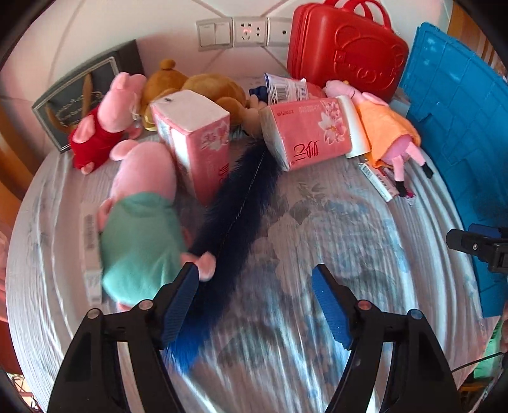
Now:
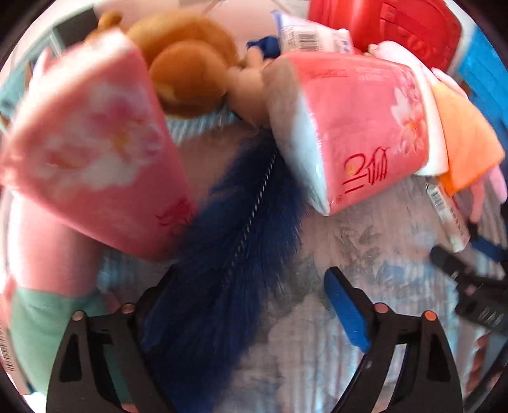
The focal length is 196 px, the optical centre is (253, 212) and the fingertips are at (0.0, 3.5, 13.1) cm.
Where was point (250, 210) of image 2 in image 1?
[251, 179]
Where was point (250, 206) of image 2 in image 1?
[251, 177]
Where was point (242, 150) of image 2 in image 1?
[248, 149]
